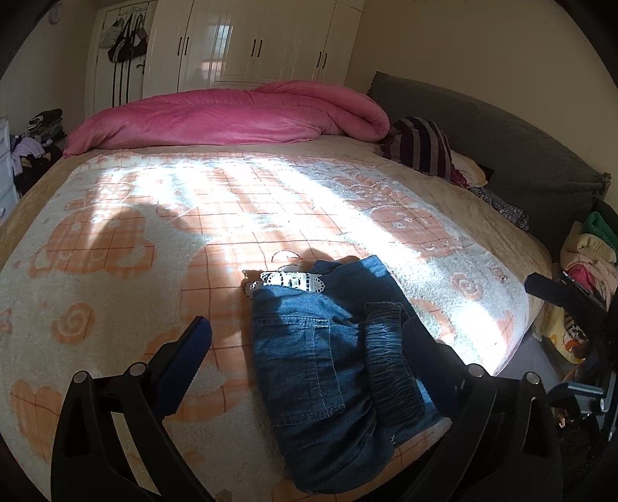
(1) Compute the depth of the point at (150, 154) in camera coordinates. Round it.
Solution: 53 cm
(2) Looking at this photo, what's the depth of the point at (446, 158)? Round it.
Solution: 99 cm
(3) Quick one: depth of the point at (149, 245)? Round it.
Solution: 28 cm
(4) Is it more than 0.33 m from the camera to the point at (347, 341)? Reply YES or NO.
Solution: NO
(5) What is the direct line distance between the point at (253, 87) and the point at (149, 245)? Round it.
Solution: 263 cm
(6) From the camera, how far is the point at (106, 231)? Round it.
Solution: 28 cm
